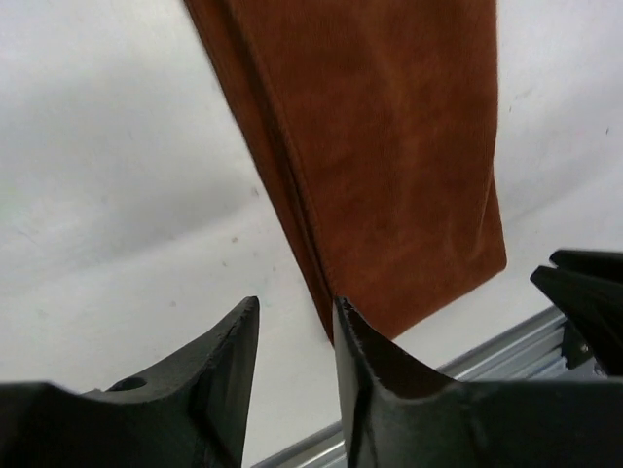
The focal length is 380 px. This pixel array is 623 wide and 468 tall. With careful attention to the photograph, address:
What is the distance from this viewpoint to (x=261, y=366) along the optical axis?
25.6 cm

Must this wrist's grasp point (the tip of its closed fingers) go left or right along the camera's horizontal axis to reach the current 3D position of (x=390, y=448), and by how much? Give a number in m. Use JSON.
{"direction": "right", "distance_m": 0.019}

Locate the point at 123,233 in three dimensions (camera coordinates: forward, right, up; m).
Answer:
(0.188, -0.097, 0.002)

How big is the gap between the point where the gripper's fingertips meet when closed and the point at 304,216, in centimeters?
7.9

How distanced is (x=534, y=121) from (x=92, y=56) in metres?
0.272

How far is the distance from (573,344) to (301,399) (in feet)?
0.999

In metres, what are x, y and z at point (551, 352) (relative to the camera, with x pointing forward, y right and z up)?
(0.402, 0.250, -0.123)

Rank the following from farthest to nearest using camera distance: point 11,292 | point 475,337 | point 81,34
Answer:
1. point 475,337
2. point 11,292
3. point 81,34

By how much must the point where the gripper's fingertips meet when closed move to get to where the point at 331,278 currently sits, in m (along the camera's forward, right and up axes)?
(0.090, 0.017, -0.001)

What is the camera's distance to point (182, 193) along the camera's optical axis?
192 millimetres

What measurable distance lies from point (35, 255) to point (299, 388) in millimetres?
188

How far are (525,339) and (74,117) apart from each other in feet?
1.334

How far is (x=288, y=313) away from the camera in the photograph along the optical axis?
0.813 ft

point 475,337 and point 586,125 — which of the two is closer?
point 586,125

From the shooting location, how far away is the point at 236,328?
0.106 meters

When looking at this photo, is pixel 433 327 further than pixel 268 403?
Yes

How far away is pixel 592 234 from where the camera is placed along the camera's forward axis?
0.350 metres

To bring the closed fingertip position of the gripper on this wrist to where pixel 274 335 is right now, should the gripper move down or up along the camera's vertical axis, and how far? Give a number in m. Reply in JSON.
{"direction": "down", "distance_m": 0.041}

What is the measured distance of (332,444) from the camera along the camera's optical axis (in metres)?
0.319

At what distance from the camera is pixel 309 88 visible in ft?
0.620

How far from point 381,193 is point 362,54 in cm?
7.7

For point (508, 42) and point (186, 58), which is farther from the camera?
point (508, 42)

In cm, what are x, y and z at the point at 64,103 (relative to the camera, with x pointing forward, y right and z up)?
(15.9, -10.7, 5.6)

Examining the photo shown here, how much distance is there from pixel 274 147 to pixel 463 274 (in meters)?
0.172

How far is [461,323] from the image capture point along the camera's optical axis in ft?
1.067

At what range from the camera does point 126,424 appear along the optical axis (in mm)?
45

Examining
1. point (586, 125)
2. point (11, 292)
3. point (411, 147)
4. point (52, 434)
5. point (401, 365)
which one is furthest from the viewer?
point (586, 125)
